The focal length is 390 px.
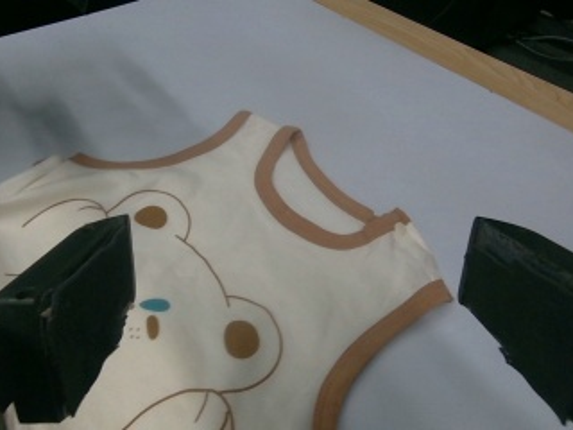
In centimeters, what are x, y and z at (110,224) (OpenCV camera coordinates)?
(-3.9, 0.2, 8.3)

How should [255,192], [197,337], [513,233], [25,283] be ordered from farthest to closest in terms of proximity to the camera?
[255,192]
[197,337]
[513,233]
[25,283]

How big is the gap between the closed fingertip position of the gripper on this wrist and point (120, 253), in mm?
48

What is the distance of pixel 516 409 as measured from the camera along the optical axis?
0.20 m

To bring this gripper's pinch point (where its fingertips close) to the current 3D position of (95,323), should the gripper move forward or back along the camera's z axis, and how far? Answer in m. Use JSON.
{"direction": "back", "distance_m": 0.043}

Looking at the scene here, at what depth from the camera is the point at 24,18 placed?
0.48 metres

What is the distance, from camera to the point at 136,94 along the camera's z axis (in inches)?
14.13

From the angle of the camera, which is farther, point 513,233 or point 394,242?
point 394,242

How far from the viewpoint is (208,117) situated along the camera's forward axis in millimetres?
340

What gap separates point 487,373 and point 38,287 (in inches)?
8.65

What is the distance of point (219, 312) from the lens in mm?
222

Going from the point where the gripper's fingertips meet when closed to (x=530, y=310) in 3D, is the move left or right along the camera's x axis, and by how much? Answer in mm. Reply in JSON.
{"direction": "right", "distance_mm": 45}

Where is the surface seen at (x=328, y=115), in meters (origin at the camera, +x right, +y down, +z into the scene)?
(0.036, -0.088, 0.346)

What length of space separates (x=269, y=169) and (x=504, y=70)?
1.036 feet

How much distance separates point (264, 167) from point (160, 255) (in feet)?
0.34

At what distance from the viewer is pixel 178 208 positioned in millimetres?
270

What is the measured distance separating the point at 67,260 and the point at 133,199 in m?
0.22

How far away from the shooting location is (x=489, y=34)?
156.9cm

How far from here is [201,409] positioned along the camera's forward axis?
189mm

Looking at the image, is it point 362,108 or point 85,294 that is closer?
point 85,294

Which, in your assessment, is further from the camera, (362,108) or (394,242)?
(362,108)

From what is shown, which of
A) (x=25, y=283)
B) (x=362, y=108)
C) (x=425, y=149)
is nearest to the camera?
(x=25, y=283)

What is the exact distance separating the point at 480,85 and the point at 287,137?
240mm

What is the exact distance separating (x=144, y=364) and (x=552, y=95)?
453 millimetres

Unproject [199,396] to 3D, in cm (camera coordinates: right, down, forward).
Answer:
(-4.4, 9.1, 19.2)

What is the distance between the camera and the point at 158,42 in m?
0.42

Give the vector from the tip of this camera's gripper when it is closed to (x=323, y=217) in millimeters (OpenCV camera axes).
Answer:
(24, -5, 158)
